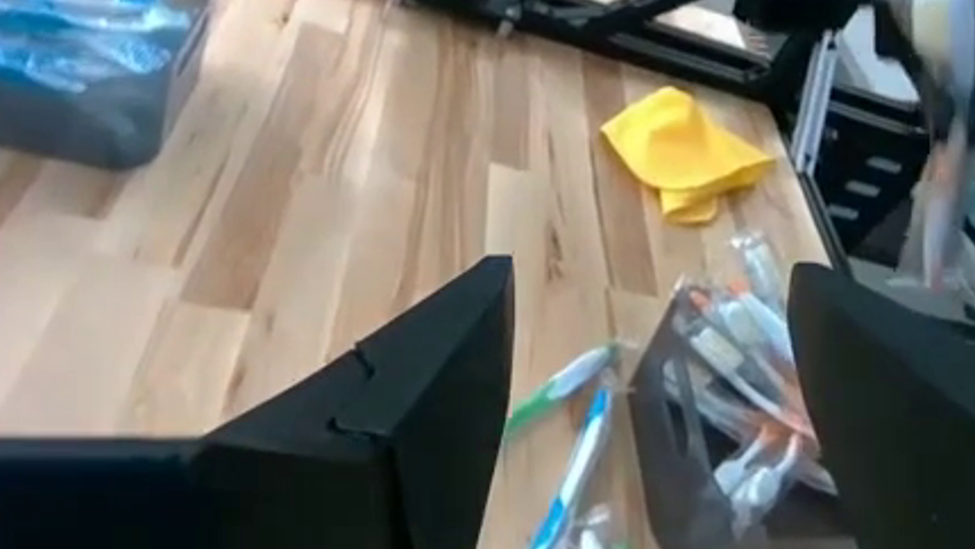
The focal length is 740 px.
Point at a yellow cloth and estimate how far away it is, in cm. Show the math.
Position in the image: (688, 159)
Opposite edges: (642, 98), (723, 193)
Size in pixels = √((723 - 642)² + (193 - 98)²) = 125 px
Real size ≈ 11.3 cm
Distance = focal length × real size / size in pixels = 740 × 11.3 / 125 = 66.9 cm
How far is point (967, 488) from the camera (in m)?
0.065
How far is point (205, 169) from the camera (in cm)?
46.8
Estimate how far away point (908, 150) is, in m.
0.876
